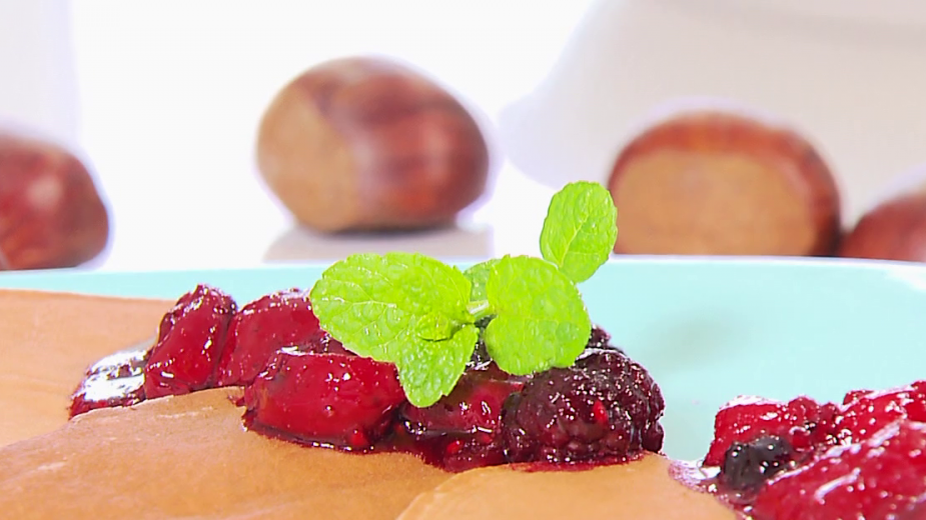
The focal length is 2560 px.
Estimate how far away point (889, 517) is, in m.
0.279
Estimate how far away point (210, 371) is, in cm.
35.3
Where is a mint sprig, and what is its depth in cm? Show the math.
Location: (474, 300)
Edge pixels: (332, 335), (608, 255)
Apparent span = sqrt((608 - 332)^2 + (335 - 255)^2) = 287 px
Physical span: about 3.6 cm
Distance from the camera = focal length * physical span / apparent span = 2560 * 3.6 / 287 = 32.1 cm
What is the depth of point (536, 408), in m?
0.314
